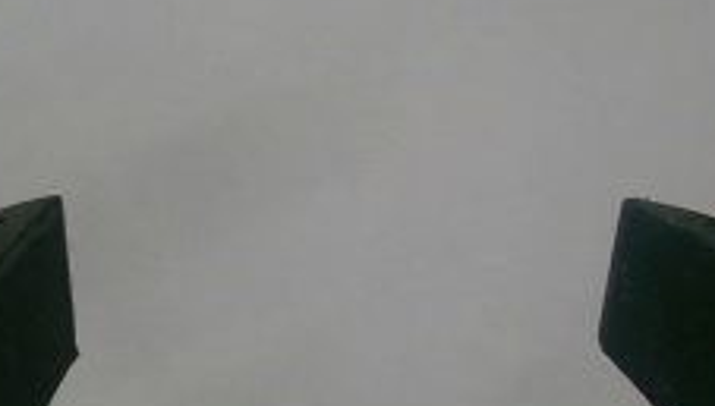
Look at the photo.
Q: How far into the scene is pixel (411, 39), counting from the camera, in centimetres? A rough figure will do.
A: It's 27 centimetres away.
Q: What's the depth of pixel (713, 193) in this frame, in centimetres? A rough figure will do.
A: Roughly 29 centimetres from the viewpoint.
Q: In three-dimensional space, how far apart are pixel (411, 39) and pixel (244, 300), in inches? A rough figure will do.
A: Around 5 inches.
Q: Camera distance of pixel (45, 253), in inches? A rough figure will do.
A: About 3 inches from the camera.
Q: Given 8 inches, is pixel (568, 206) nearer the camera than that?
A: No
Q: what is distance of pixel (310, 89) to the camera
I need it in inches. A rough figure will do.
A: 10 inches from the camera.
